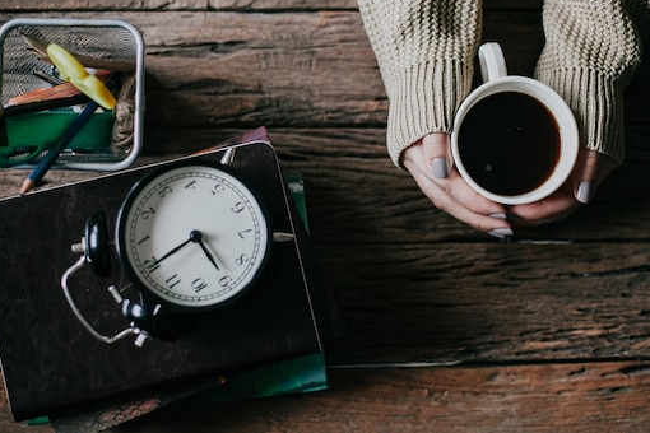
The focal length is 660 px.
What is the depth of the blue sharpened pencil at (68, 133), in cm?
67.3
